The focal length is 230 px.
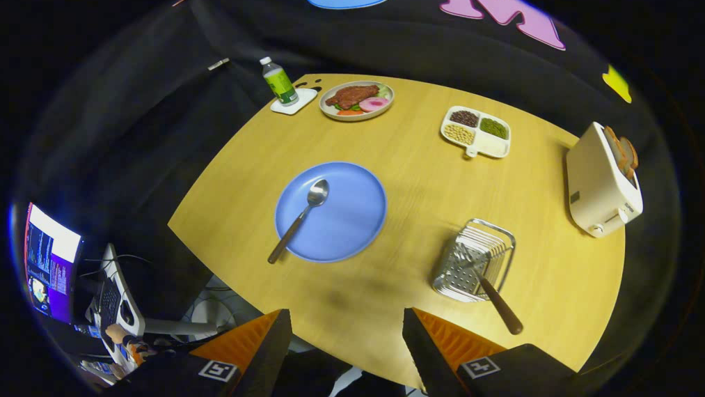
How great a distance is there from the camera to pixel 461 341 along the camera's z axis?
8.2 cm

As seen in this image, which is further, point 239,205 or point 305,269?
point 239,205

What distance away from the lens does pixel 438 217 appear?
0.35 metres

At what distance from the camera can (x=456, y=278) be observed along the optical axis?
283mm

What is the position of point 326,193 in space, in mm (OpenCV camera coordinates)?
(-48, -10, 413)

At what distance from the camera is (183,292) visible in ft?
3.26

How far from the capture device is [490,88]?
509 millimetres

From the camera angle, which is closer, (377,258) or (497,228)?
(497,228)

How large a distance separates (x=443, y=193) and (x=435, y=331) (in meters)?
0.32

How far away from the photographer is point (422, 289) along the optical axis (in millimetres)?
297

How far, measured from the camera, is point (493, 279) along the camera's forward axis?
10.59 inches

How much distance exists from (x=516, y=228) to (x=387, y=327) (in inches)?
11.03

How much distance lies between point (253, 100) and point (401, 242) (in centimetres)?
104.7

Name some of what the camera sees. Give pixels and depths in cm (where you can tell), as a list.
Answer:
- spoon [301, 219]: 38.1 cm
- fork [494, 301]
- lit screen [51, 263]
- blue plate [350, 222]: 37.5 cm
- wire cutlery holder [474, 259]
- small bottle [278, 81]: 54.4 cm

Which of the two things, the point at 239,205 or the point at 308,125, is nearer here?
the point at 239,205

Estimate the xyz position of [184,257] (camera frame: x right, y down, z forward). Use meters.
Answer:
(-0.910, 0.328, 0.951)

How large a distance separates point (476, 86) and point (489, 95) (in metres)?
0.05

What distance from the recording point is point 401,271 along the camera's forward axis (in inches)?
12.48
